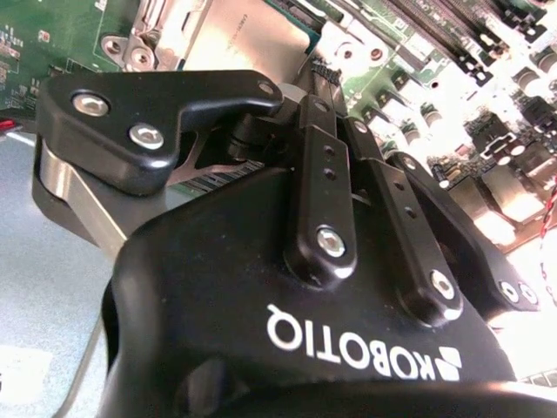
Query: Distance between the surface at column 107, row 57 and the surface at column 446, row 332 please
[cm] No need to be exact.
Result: roughly 16 centimetres
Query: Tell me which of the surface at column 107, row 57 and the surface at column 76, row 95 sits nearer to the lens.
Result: The surface at column 76, row 95, I think.
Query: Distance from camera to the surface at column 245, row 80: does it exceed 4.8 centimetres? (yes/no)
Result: Yes.
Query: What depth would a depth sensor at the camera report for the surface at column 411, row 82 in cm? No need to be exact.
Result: It's about 15 centimetres away.
